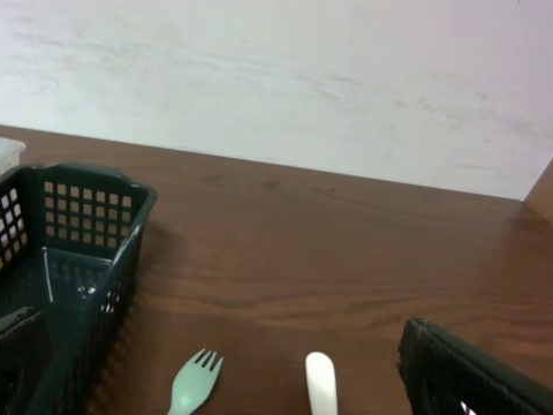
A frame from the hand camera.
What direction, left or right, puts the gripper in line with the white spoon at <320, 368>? right
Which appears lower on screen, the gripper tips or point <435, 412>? point <435, 412>
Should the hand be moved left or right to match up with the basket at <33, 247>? left
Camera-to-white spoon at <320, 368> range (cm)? 28.8
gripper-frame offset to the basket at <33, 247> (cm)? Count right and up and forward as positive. -17.9, -11.1, 23.2
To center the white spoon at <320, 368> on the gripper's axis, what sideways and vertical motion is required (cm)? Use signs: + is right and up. 7.6, -16.3
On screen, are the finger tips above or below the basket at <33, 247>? below
